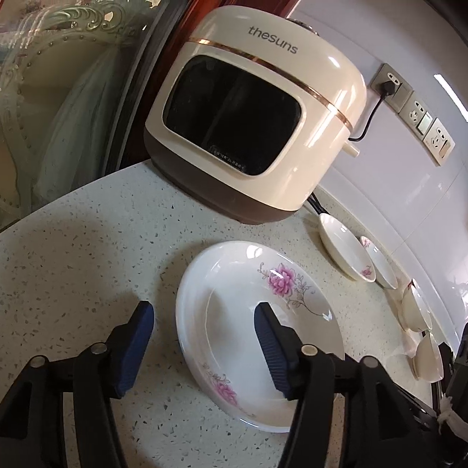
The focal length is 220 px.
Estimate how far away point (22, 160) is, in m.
0.405
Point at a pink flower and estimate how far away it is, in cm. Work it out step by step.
Position in the image: (281, 278)
Opposite edges: (276, 295), (284, 266)
Apparent span = √((284 - 276)² + (295 - 266)²) = 30 px
Physical span ≈ 2.5 cm
Depth = focal length · physical span / apparent span = 220 · 2.5 / 30 = 18.3 cm
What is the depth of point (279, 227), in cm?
28.5
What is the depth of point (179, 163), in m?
0.198
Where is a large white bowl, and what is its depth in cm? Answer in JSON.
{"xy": [231, 277], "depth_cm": 16.3}
